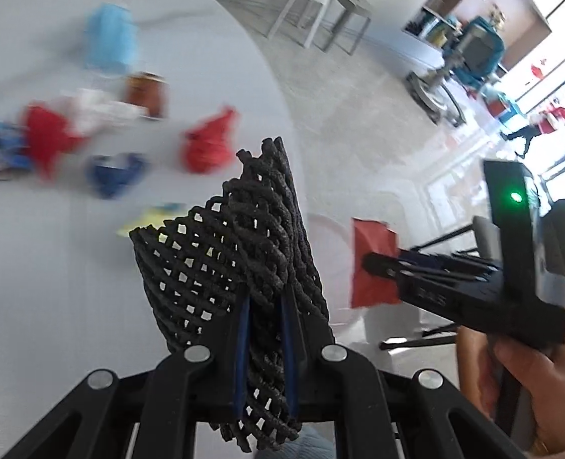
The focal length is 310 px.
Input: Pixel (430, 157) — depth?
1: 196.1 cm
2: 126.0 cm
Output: 1
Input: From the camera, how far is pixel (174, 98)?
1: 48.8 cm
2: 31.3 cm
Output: 2
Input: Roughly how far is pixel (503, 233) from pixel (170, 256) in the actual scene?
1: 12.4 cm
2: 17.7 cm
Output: 2
